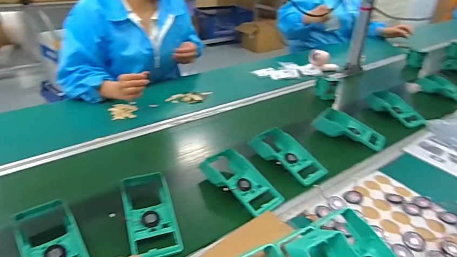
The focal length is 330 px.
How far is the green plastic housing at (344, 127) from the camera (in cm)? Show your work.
Edge pixels: (315, 118), (385, 144)
Real span ≈ 20.9 cm
Span in the image = √((385 − 315)² + (144 − 118)²) = 75 px
Distance from the camera = focal length × real span / span in the image = 330 × 20.9 / 75 = 92.0 cm
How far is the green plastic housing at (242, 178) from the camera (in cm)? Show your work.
Edge pixels: (213, 154), (269, 210)
Real span ≈ 16.8 cm
Span in the image = √((269 − 213)² + (210 − 154)²) = 79 px
Distance from the camera = focal length × real span / span in the image = 330 × 16.8 / 79 = 70.2 cm
